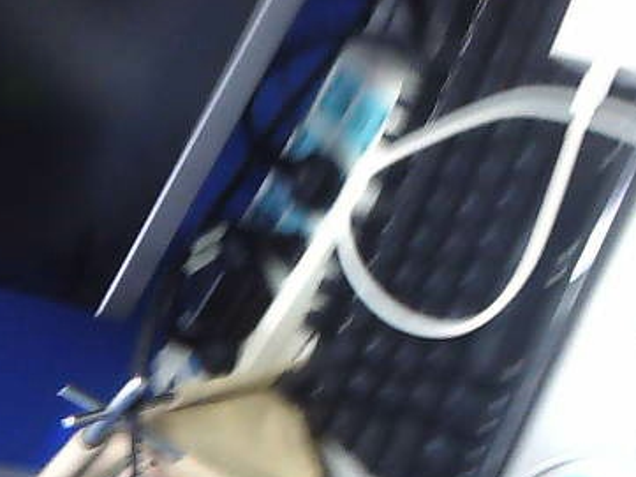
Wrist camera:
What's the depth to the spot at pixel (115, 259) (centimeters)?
38.8cm or so.
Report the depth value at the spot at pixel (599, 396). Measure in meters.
0.336m, roughly.
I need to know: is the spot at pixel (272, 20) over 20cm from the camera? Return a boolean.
true
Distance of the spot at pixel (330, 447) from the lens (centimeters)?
43.8cm, roughly.
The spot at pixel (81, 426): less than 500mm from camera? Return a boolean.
true
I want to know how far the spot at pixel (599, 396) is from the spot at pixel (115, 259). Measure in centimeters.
The distance is about 22.9cm.
